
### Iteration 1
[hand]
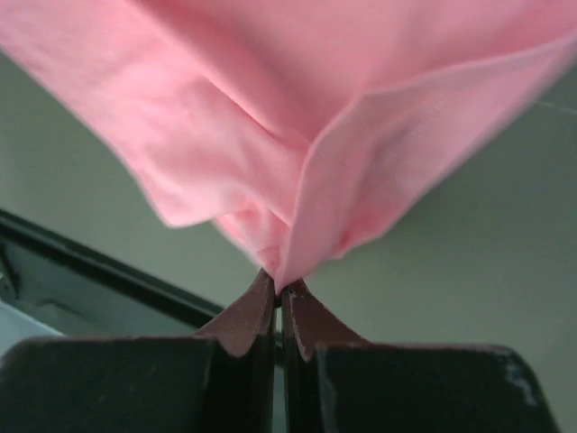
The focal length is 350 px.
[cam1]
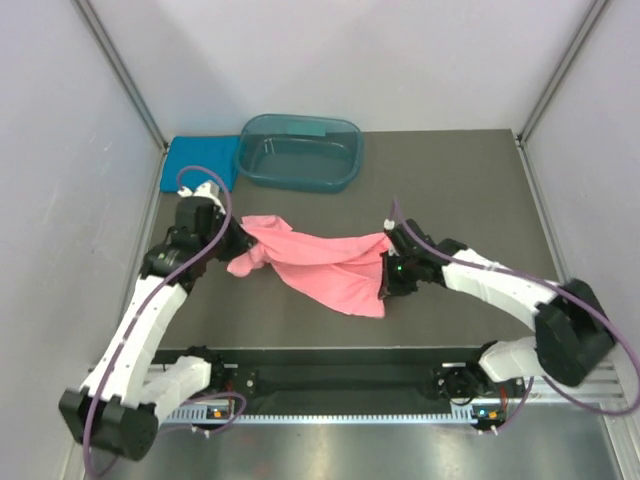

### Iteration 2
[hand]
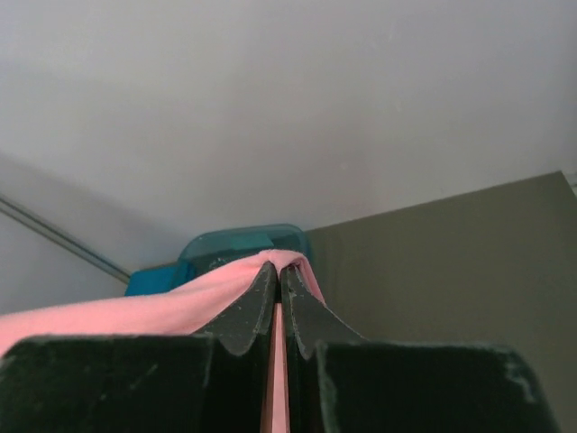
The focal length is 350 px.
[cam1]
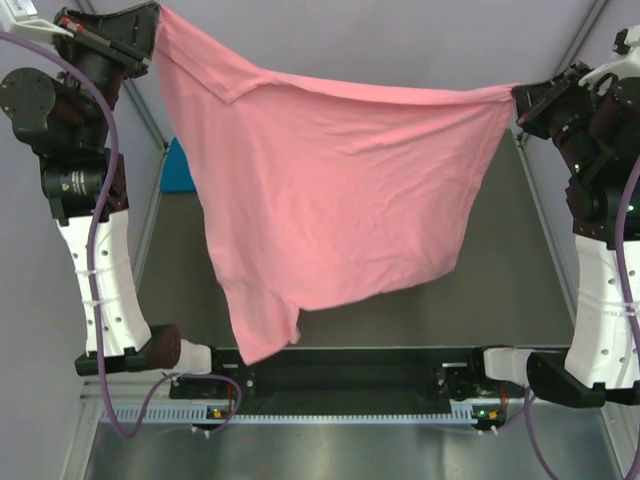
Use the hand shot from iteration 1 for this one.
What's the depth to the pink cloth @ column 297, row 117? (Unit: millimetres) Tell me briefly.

About 155 mm from the camera.

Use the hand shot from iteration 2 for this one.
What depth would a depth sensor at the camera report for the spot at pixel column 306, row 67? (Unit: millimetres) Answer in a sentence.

I'd estimate 540 mm.

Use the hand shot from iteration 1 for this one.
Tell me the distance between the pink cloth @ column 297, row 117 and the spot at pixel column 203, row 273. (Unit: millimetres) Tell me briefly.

roughly 140 mm

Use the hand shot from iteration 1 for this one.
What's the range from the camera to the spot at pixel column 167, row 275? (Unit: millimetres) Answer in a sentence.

It's about 265 mm away.

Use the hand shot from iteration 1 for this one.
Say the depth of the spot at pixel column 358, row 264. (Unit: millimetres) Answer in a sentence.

The camera is 192 mm from the spot at pixel column 358, row 264.

